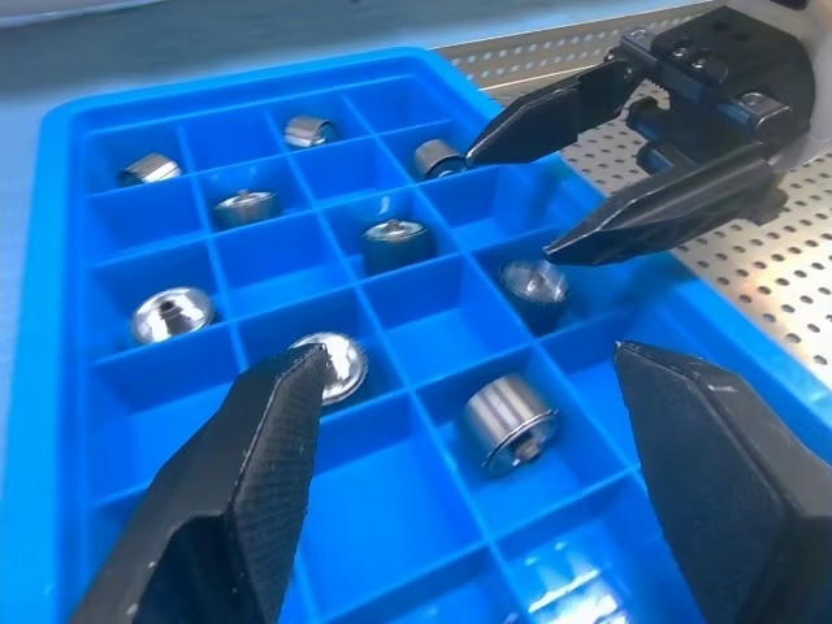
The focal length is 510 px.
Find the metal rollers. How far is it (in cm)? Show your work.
Pixel: (391, 242)
Edge pixels: (363, 252), (432, 233)
Apparent size = sqrt((432 - 363)^2 + (252 - 233)^2) = 72 px
True size: about 3.4 cm
Distance = focal length * true size / apparent size = 510 * 3.4 / 72 = 24.1 cm
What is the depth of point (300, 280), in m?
0.257
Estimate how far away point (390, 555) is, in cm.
16.8
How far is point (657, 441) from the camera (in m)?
0.087
